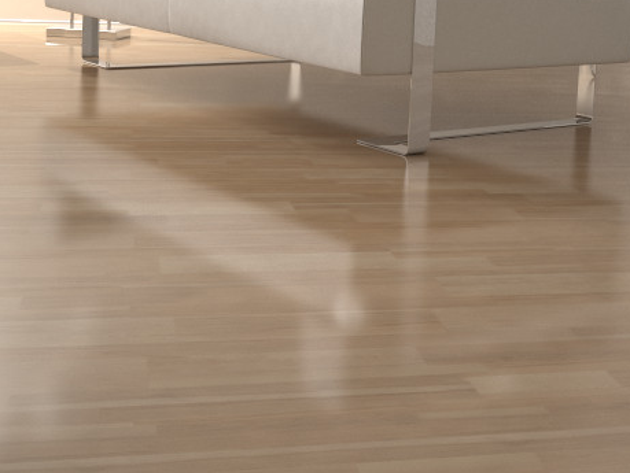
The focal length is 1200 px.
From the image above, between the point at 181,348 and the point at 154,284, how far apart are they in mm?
259

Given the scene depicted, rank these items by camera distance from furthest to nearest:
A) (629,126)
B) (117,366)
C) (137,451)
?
1. (629,126)
2. (117,366)
3. (137,451)

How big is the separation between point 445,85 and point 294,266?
2.13m

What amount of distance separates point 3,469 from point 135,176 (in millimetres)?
1269

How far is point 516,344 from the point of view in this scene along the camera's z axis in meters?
1.54

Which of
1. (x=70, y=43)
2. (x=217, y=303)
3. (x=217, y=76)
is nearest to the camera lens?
(x=217, y=303)

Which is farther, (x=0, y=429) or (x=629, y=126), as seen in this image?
(x=629, y=126)

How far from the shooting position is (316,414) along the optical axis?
133cm

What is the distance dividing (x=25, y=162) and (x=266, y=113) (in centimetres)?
85

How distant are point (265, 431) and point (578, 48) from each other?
1.91 metres

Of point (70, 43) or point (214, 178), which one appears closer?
point (214, 178)

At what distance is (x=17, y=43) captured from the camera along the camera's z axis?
15.0 ft

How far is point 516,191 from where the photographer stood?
2.39 metres

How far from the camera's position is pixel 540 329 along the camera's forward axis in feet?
5.25

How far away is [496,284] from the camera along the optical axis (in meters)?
1.79

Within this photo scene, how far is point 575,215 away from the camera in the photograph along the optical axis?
86.9 inches

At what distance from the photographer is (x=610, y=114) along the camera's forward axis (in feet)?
11.2

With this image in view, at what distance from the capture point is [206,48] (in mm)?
4636

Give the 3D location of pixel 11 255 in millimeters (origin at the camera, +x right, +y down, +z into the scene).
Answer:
(-450, 23, 1867)

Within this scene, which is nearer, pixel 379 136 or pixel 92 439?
pixel 92 439

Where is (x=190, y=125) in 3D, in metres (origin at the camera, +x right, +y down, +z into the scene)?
(-0.31, -0.27, 2.99)

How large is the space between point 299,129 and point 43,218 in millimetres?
1021

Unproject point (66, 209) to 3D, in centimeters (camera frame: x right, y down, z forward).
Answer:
(-43, -5, 215)
